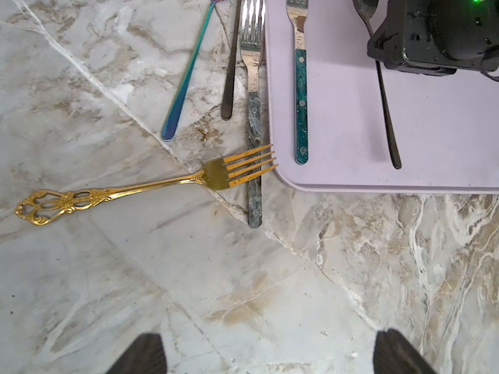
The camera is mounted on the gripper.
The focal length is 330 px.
**To set a cup at the far right of the pair in the image, next to which object should it go, the grey marbled handle at (253, 131) or the teal handle at (170, 125)?
A) the teal handle B) the grey marbled handle**
B

**Compared with the grey marbled handle at (253, 131), which side edge of the frame is the teal handle at (170, 125) closer to, right or left?
A) right B) left**
B

